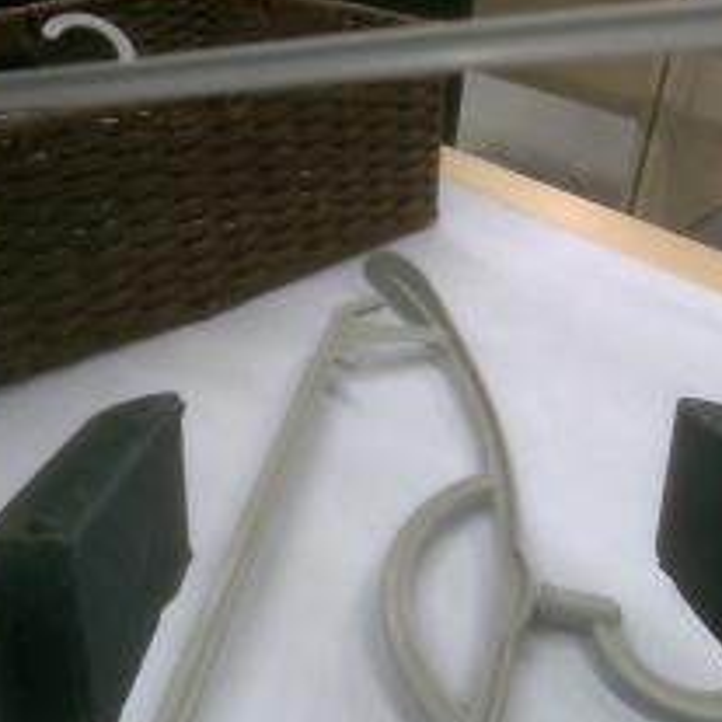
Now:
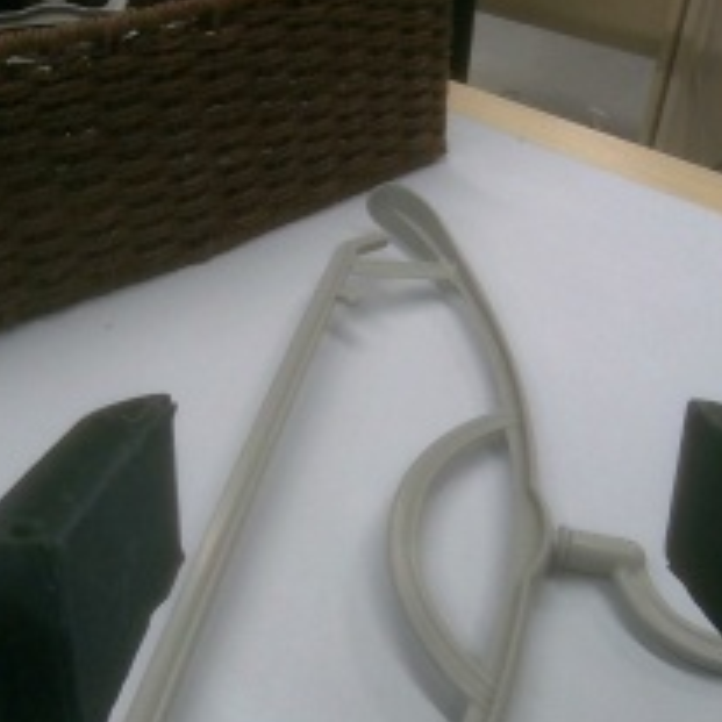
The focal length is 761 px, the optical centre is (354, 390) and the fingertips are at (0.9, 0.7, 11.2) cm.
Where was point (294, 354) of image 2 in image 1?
[294, 412]
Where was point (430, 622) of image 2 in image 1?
[421, 673]
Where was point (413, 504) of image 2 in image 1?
[405, 559]
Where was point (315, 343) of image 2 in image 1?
[314, 402]
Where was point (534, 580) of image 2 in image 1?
[519, 633]
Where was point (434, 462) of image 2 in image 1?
[425, 519]
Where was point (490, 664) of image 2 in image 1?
[476, 712]
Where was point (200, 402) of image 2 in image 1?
[205, 456]
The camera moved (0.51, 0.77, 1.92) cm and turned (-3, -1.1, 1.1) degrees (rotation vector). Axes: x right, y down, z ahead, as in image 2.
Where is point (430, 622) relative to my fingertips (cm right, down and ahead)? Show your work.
Match in image 1: (421, 673)
Lens distortion: small
With the camera's turn undone = (421, 673) rotated by (3, 1.1, -1.1) degrees = (439, 628)
Parallax in x = 439 - 430 = 9 px, too small to triangulate
Estimated depth: about 22.0 cm
Right of the camera = (x - centre x) * depth / focal length = (430 - 354) * 22.0 / 761 = 2.2 cm
Down from the camera = (y - centre y) * depth / focal length = (622 - 390) * 22.0 / 761 = 6.7 cm
Offset = (right, down, depth) - fingertips = (2.2, 6.7, 22.0) - (0.9, 0.7, 11.2) = (1.3, 6.0, 10.8) cm
Between the fingers? no
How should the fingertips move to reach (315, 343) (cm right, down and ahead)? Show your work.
Match in image 1: (314, 402)
Lens distortion: small
With the camera's turn undone = (314, 402) rotated by (3, 1.1, -1.1) degrees = (328, 363)
Parallax in y = 363 - 343 = 20 px
Pixels from centre = 363 - 390 = -27 px
Depth = (focal length * move down - pixels from centre * move ahead) / parallax = (761 * 0.77 - (-27) * 1.92) / 20 = (585.97 - (-51.84)) / 20 = 637.81 / 20 = 31.9 cm
Right of the camera = (x - centre x) * depth / focal length = (315 - 354) * 31.9 / 761 = -1.6 cm
Down from the camera = (y - centre y) * depth / focal length = (343 - 390) * 31.9 / 761 = -2.0 cm
Offset = (right, down, depth) - fingertips = (-1.6, -2.0, 31.9) - (0.9, 0.7, 11.2) = (-2.5, -2.7, 20.7) cm
Between the fingers? no
